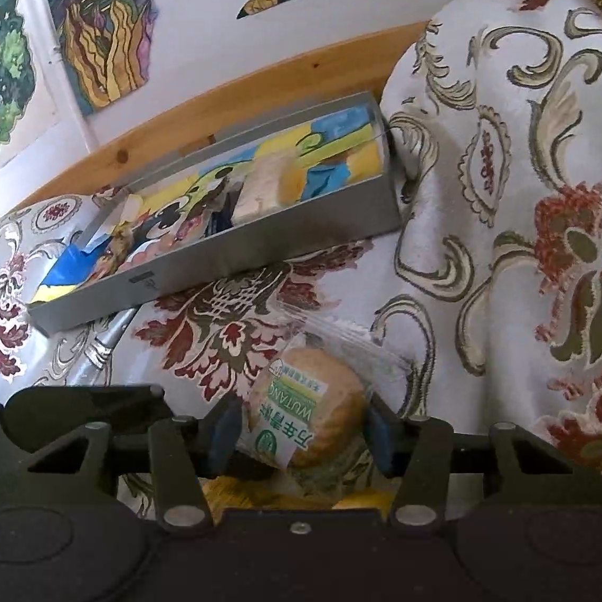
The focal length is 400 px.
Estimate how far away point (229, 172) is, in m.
0.43
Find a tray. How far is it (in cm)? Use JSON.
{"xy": [244, 249], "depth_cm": 24.6}
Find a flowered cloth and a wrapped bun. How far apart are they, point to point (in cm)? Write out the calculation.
Flowered cloth: pixel (560, 207), depth ~ 11.8 cm
Wrapped bun: pixel (313, 418), depth ~ 12.3 cm
Offset across the image ~ 11.5 cm
Depth offset = 12.3 - 11.8 = 0.5 cm
Total distance = sqrt(offset across the image**2 + depth offset**2) = sqrt(11.5**2 + 0.5**2) = 11.5 cm
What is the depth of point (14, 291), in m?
0.36
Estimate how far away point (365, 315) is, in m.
0.19
